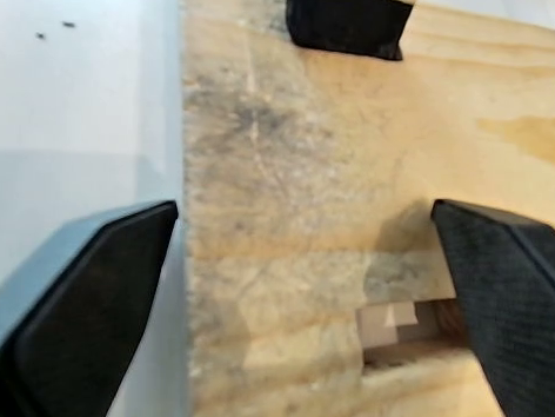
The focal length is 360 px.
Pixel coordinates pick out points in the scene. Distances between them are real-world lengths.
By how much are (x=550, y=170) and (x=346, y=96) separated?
0.255 feet

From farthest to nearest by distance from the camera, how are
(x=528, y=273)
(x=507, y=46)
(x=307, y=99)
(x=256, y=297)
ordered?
(x=507, y=46) > (x=307, y=99) > (x=256, y=297) > (x=528, y=273)

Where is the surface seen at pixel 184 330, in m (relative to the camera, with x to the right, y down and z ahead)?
(-0.023, 0.030, 0.091)

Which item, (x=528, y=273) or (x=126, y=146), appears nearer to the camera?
(x=528, y=273)

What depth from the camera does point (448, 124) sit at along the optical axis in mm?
116

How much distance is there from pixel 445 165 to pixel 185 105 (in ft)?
0.260

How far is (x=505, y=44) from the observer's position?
0.486 feet

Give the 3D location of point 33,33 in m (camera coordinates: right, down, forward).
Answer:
(-0.076, -0.055, 0.113)

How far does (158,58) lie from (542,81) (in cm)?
15.2

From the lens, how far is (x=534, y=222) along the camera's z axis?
6.9cm

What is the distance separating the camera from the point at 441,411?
0.083m

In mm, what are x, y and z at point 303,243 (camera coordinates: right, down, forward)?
(7, 9, 88)

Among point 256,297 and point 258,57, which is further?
point 258,57

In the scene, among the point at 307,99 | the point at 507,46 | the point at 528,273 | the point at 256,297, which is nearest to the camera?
the point at 528,273

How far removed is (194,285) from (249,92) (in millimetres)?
55

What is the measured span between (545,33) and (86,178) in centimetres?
20.4

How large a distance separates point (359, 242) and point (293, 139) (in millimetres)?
33

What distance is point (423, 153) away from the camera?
108 millimetres

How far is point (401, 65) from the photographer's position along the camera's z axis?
122 mm

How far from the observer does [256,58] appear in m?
0.106

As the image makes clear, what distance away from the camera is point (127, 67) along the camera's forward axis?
4.59 inches

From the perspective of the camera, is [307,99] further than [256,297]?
Yes

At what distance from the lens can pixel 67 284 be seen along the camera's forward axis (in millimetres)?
61
